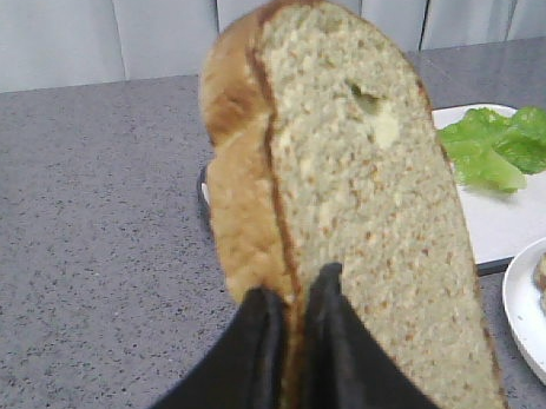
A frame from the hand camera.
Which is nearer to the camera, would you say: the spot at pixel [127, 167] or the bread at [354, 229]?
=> the bread at [354, 229]
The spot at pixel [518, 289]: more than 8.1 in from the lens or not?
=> yes
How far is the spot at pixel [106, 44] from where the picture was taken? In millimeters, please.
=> approximately 681 mm
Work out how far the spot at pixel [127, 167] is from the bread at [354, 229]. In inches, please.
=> approximately 17.1 in
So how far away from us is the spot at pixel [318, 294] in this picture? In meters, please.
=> approximately 0.114 m
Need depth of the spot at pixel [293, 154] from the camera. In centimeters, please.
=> approximately 12.4 cm
